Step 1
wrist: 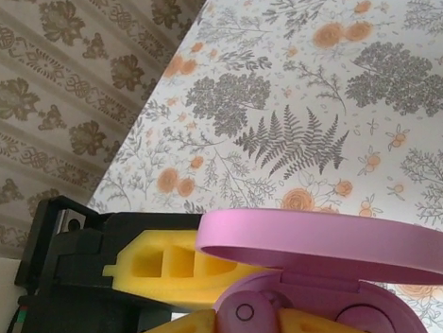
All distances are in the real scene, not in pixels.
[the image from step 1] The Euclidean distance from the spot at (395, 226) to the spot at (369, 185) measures 35 cm.
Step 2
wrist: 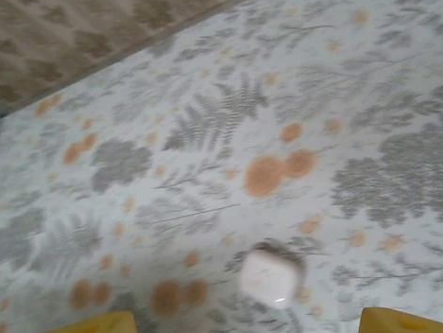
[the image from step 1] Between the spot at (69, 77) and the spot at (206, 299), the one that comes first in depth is the spot at (206, 299).
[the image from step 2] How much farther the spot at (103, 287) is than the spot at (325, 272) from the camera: 15 cm.
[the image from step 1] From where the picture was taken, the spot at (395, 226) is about 6 cm away.
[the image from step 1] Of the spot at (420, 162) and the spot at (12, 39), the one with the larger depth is the spot at (12, 39).
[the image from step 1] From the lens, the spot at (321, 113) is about 46 cm away.
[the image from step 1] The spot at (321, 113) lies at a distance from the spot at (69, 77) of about 43 cm.
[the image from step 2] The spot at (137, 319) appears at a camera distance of 42 cm.
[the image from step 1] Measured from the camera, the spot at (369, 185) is 39 cm away.
